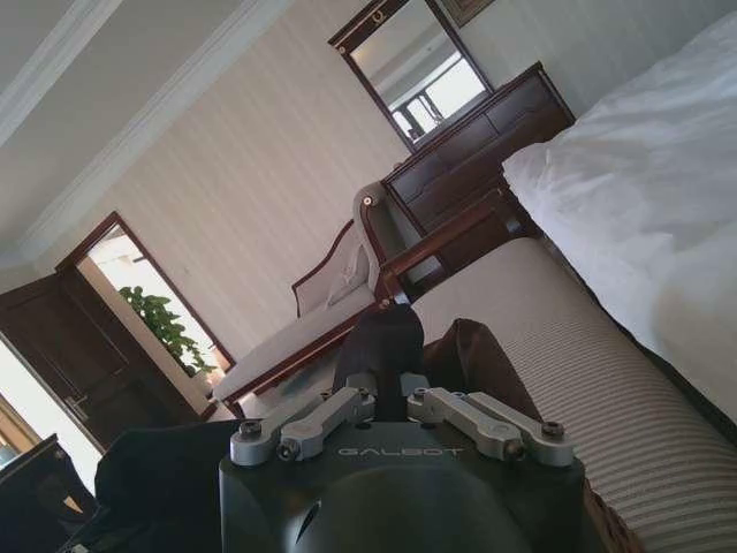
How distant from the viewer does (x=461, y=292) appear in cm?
120.6

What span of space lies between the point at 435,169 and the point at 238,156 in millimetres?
1611

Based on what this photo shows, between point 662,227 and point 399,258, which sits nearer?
point 662,227

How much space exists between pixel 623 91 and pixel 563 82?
2.174m

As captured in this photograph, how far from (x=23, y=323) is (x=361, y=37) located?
132.38 inches

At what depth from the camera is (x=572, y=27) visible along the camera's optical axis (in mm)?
2887

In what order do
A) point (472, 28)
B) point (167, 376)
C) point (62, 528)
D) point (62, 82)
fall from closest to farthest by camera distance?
point (62, 528), point (62, 82), point (472, 28), point (167, 376)

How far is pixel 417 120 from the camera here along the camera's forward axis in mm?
3181

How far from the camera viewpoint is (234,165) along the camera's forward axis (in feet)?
11.634

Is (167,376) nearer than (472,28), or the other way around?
(472,28)

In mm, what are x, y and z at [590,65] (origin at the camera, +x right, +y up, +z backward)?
(1488, 1414, -2929)

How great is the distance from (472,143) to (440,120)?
0.523 metres

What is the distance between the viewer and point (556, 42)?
293.0cm

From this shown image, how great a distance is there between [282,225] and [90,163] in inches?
65.34

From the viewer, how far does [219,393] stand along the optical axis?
325.3 centimetres

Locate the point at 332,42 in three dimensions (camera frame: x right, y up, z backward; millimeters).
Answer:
(-214, 1650, -3099)

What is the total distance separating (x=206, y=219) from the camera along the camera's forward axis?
3708 mm

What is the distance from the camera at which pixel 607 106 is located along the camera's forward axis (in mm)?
1059

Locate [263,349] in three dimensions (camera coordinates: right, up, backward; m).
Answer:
(-0.740, -0.512, -3.341)

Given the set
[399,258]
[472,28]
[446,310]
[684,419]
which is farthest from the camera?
[472,28]

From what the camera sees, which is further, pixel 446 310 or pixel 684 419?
pixel 446 310

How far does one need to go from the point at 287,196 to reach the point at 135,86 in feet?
4.269

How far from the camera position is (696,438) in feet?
1.315
